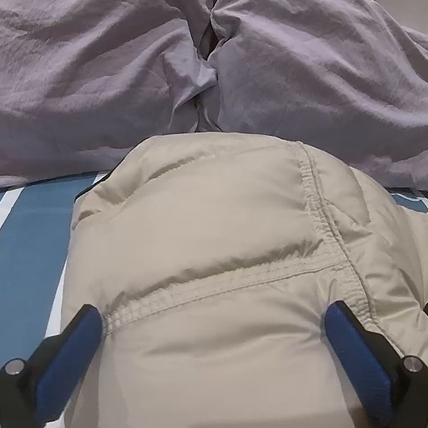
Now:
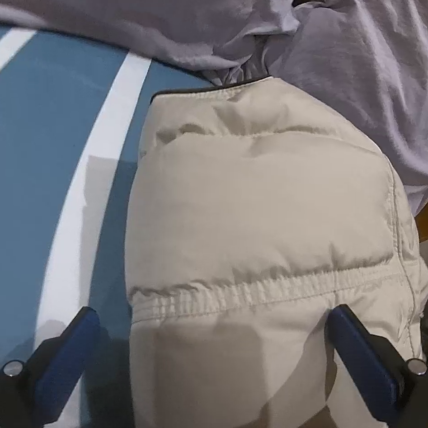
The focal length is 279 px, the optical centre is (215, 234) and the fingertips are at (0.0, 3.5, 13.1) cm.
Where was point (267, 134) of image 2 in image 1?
[137, 190]
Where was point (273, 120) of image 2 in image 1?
[138, 177]
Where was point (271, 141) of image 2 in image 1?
[136, 194]
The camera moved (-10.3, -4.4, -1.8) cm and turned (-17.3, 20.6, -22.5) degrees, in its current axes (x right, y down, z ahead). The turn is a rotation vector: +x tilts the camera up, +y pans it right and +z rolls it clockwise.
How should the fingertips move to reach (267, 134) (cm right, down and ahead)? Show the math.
In image 1: (137, 190)
Lens distortion: small
Without the rotation = (137, 190) rotated by (17.3, -20.6, 22.5) degrees = (46, 18)
Parallax in x = 46 - 267 = -221 px
Pixels from centre = 46 - 215 = -169 px
Depth = (focal length · move right - pixels from centre · move ahead) / parallax = (279 · (-10.3) - (-169) · (-1.8)) / (-221) = (-2873.7 - 304.2) / (-221) = -3177.9 / (-221) = 14.4 cm
Right of the camera ≈ 2.8 cm
Down from the camera ≈ -5.5 cm
From the fingertips = (right, down, depth) - fingertips = (2.8, -5.5, 14.4) - (0.0, 3.5, 13.1) = (2.8, -9.0, 1.3) cm
Would the fingertips close on that exact spot? no
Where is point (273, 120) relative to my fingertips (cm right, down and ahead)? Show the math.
In image 1: (138, 177)
Lens distortion: significant, but it mostly cancels in the depth
Without the rotation = (138, 177) rotated by (17.3, -20.6, 22.5) degrees = (52, 1)
Parallax in x = 52 - 273 = -221 px
Pixels from centre = 52 - 215 = -163 px
Depth = (focal length · move right - pixels from centre · move ahead) / parallax = (279 · (-10.3) - (-163) · (-1.8)) / (-221) = (-2873.7 - 293.4) / (-221) = -3167.1 / (-221) = 14.3 cm
Right of the camera ≈ 3.3 cm
Down from the camera ≈ -6.3 cm
From the fingertips = (right, down, depth) - fingertips = (3.3, -6.3, 14.3) - (0.0, 3.5, 13.1) = (3.3, -9.8, 1.2) cm
Would the fingertips close on that exact spot? no
